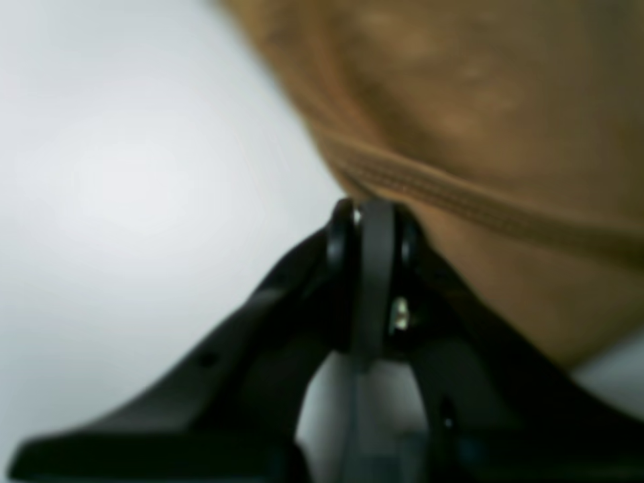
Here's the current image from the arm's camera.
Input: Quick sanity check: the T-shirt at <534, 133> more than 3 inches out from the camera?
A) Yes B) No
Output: A
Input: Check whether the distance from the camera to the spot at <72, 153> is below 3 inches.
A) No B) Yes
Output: A
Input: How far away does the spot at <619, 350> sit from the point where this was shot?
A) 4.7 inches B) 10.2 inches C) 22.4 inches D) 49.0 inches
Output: A
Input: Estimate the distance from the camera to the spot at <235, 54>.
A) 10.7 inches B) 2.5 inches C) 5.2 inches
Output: C
